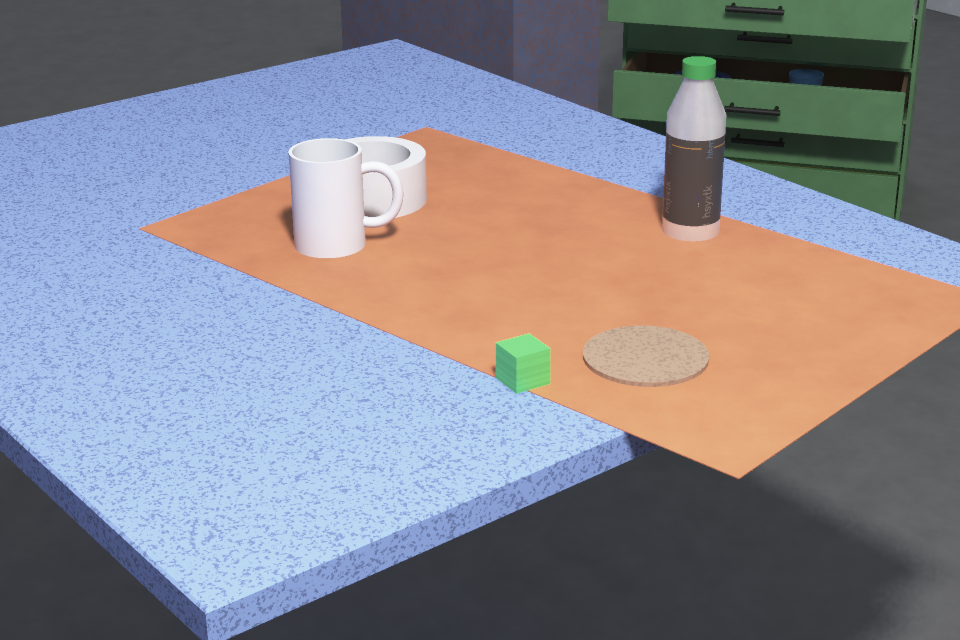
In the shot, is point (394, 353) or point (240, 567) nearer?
point (240, 567)

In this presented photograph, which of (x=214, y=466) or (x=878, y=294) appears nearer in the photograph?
(x=214, y=466)

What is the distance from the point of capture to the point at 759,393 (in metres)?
1.248

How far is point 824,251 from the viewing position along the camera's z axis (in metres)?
1.493

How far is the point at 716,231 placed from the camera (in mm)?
1525

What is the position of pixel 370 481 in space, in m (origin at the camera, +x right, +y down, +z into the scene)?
(-0.076, 0.113, 1.139)

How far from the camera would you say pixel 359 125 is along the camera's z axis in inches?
71.88

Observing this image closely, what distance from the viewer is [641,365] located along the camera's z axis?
4.210ft

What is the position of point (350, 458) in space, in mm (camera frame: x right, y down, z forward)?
(-93, 99, 1168)

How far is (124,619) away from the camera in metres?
2.085

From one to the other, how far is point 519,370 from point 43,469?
0.357 m

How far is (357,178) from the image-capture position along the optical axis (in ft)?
4.839

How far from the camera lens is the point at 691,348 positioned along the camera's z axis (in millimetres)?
1309

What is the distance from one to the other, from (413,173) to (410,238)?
78 millimetres

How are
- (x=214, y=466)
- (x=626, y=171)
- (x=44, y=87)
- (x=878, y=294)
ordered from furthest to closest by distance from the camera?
(x=44, y=87), (x=626, y=171), (x=878, y=294), (x=214, y=466)

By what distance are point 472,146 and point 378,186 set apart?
228 millimetres

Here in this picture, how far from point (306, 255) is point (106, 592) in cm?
83.5
